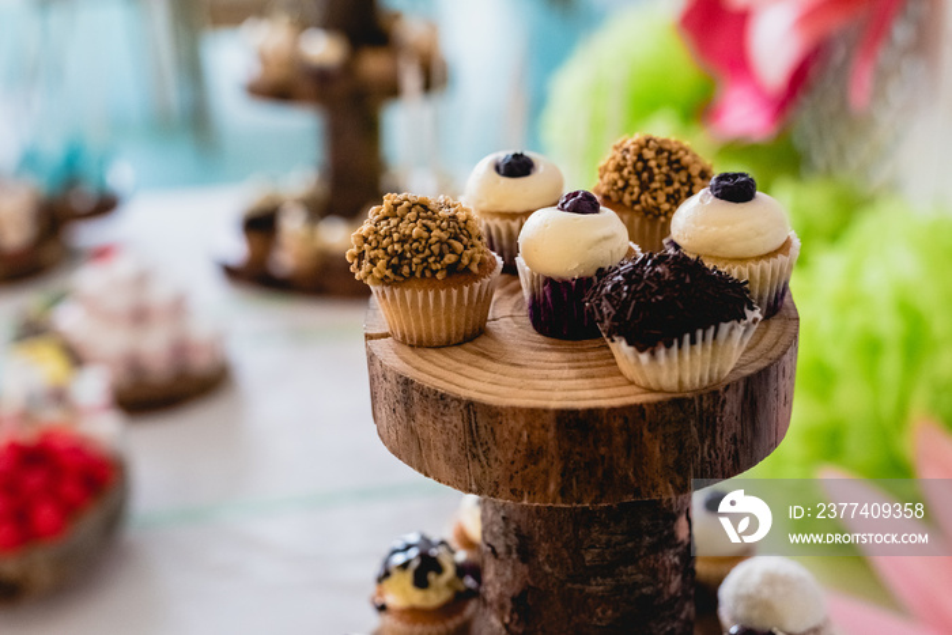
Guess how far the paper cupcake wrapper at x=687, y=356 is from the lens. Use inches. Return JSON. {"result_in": 20.1}
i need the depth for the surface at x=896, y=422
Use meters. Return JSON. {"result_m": 0.815}
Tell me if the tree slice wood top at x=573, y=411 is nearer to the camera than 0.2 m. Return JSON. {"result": false}
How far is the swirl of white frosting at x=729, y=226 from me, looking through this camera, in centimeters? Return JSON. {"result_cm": 56.4}
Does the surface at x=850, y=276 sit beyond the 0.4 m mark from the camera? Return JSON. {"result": true}
